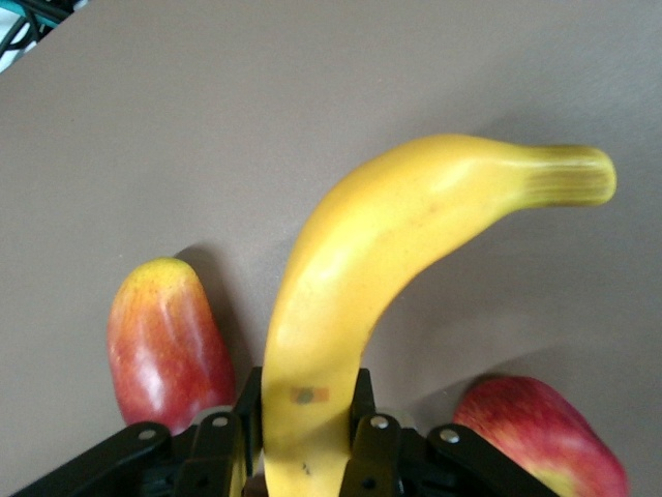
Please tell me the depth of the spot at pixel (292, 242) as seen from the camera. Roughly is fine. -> 24 centimeters
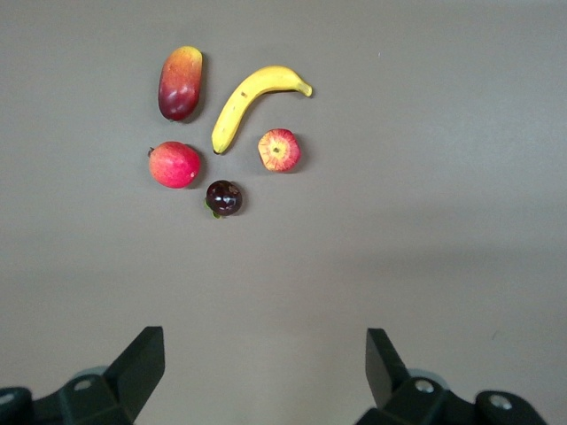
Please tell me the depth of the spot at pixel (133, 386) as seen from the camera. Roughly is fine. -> 12 centimeters
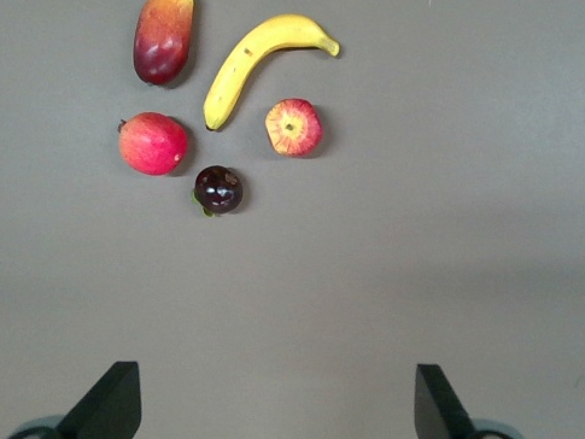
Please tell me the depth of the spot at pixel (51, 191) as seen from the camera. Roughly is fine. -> 65 centimeters
